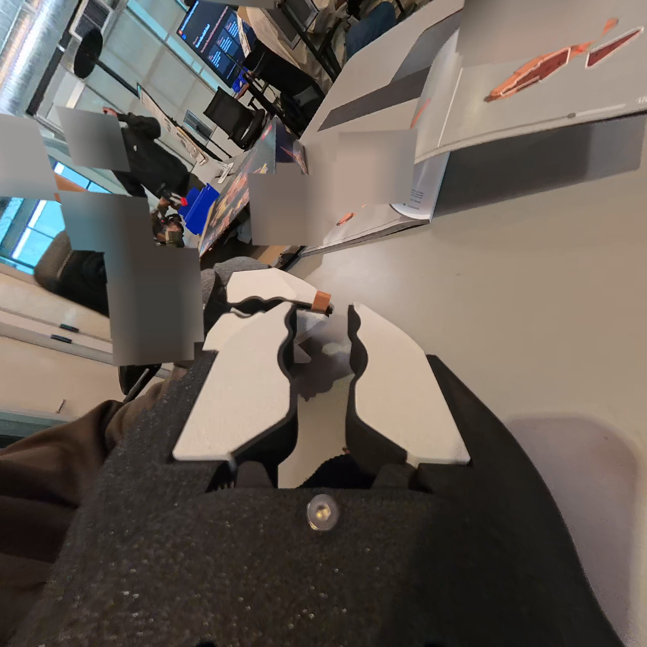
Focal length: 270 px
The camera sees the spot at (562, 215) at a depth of 162 mm.
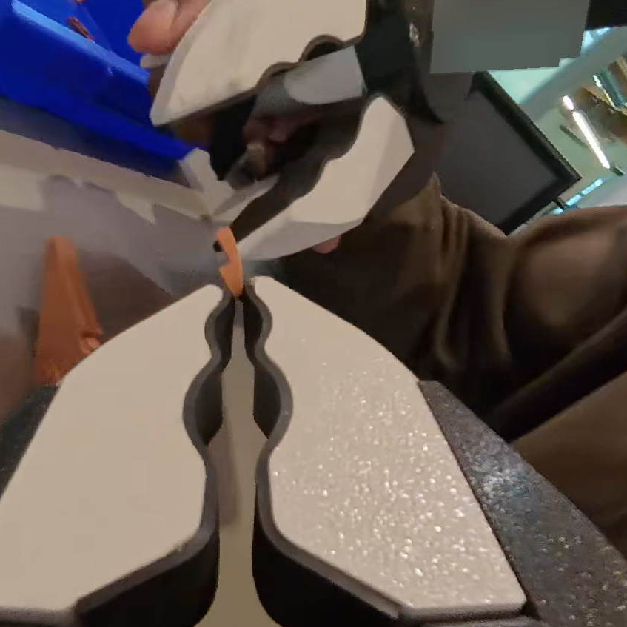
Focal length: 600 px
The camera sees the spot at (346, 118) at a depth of 197 mm.
